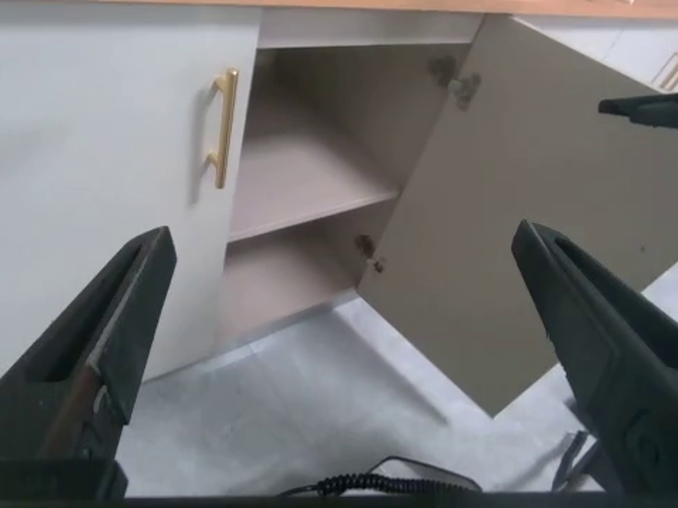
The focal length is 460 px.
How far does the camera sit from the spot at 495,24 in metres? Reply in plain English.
The camera sees the spot at 495,24 at a depth of 0.658 m.
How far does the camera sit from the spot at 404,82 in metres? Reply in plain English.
The camera sees the spot at 404,82 at a depth of 0.807 m.
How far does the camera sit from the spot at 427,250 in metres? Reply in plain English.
The camera sees the spot at 427,250 at a depth of 0.886 m.
